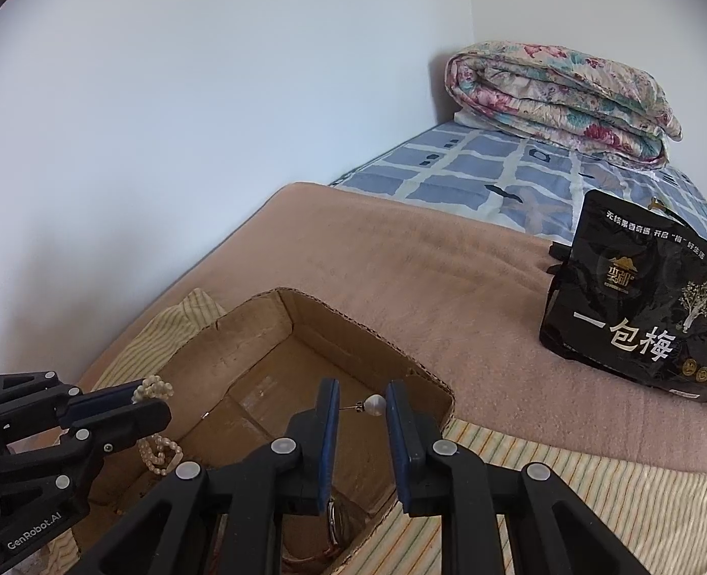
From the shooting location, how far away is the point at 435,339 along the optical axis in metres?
0.27

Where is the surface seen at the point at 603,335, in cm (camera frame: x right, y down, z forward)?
(20.3, 3.5, 19.2)

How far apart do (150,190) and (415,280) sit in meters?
0.34

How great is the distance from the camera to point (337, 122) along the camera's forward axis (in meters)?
0.56

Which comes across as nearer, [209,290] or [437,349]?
[437,349]

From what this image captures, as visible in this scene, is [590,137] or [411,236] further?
[590,137]

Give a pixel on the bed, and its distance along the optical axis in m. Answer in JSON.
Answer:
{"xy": [381, 268], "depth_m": 0.347}

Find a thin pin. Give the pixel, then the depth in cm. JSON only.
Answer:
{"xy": [374, 405], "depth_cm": 11.6}

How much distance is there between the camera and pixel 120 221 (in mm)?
301

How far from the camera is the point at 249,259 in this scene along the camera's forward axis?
38.9 centimetres

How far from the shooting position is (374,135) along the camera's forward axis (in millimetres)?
665

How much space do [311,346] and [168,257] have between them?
0.27 m

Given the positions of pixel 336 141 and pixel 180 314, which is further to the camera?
pixel 336 141

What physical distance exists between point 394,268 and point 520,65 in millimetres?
767

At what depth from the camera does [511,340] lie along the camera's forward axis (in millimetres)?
253

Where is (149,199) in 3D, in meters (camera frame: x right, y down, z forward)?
(-0.260, -0.116, 0.327)

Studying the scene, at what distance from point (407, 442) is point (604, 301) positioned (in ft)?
0.68

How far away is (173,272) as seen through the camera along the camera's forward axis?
0.39 m

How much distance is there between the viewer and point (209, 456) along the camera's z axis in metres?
0.20

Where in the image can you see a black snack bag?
(660, 329)
